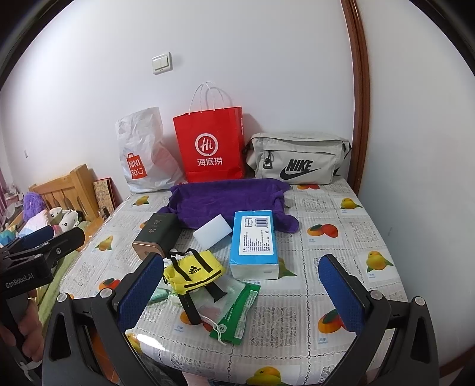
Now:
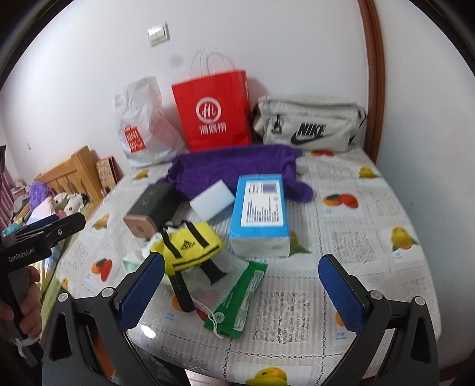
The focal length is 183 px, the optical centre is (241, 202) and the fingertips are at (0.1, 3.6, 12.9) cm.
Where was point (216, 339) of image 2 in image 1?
[220, 346]
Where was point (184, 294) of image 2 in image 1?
[192, 310]
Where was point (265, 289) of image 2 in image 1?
[259, 305]
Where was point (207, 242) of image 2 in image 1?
[211, 267]
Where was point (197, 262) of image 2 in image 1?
[203, 284]
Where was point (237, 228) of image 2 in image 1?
[236, 257]
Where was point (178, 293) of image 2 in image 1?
[187, 309]
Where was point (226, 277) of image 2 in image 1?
[227, 296]
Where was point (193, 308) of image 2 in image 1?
[199, 321]
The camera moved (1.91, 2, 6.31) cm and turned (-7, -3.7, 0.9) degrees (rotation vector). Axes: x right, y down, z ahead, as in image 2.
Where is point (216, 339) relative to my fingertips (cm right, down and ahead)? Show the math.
Same point in image 1: (220, 346)
Lens distortion: too large to triangulate
Depth by eye ≈ 19.4 cm
Right of the camera ≈ -3.4 cm
Down from the camera ≈ 18.6 cm
From the fingertips = (right, down, depth) − fingertips = (-3.4, 18.6, 19.4) − (0.1, 3.6, 12.9) = (-3.5, 15.0, 6.5) cm
Would closing now pinch that exact spot? no
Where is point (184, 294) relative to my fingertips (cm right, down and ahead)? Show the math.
Same point in image 1: (192, 310)
Lens distortion: large, but it mostly cancels out here
Without the rotation = (192, 310) rotated by (7, 3.7, -0.9) degrees = (208, 281)
Disparity in x = 208 − 184 = 24 px
Pixels from centre = 208 − 241 = -33 px
Depth = (focal length × move right − pixels from centre × move ahead) ÷ disparity = (183 × 1.91 − (-33) × 6.31) ÷ 24 = (349.53 − (-208.23)) ÷ 24 = 557.76 ÷ 24 = 23.2 cm
Right of the camera ≈ -8.2 cm
Down from the camera ≈ 13.4 cm
From the fingertips = (right, down, depth) − fingertips = (-8.2, 13.4, 23.2) − (0.1, 3.6, 12.9) = (-8.3, 9.8, 10.3) cm
Would closing now pinch that exact spot? no
